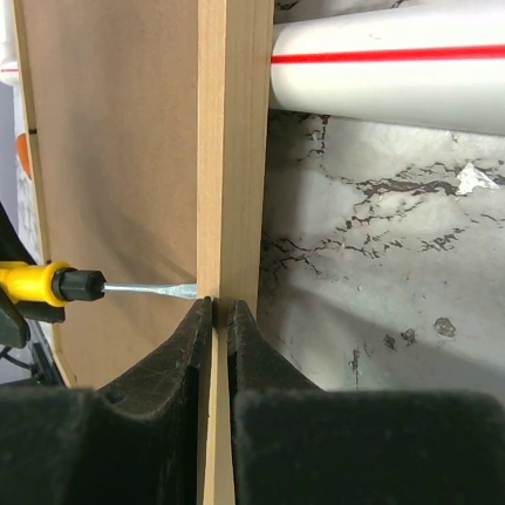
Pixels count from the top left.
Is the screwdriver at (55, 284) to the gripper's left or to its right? Left, judging by the image.
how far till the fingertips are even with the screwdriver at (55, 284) It's 30 mm.
